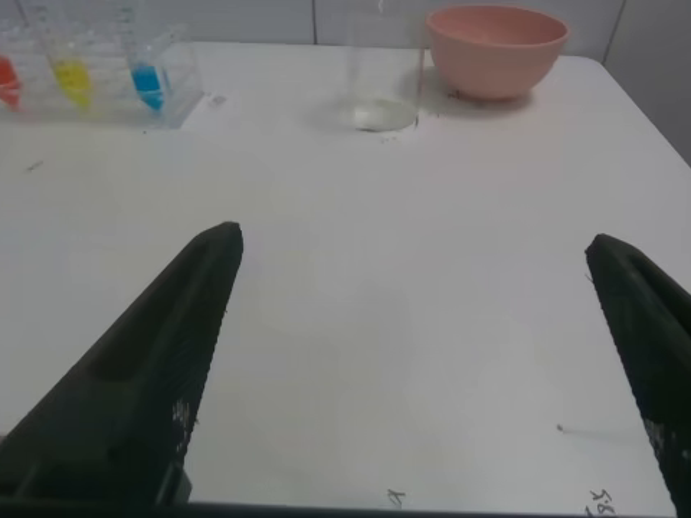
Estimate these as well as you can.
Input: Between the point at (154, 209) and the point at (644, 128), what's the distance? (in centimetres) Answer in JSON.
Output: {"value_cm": 47.7}
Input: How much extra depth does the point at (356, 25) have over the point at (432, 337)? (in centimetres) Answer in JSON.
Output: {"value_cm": 13.8}
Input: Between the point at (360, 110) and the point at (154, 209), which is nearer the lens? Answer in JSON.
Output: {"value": "point at (154, 209)"}
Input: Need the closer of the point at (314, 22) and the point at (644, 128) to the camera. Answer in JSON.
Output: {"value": "point at (644, 128)"}
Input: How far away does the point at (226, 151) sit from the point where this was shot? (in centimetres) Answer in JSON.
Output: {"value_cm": 43.5}
